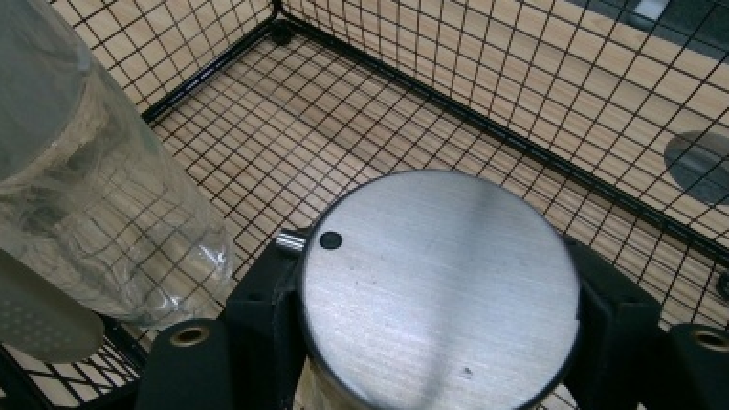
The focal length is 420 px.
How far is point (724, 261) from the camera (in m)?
0.197
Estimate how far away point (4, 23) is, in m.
0.077
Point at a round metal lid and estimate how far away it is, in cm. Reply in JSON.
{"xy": [439, 288], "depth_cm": 7.0}
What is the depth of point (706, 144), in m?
0.232
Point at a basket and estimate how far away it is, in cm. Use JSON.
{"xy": [362, 79], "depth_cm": 25.6}
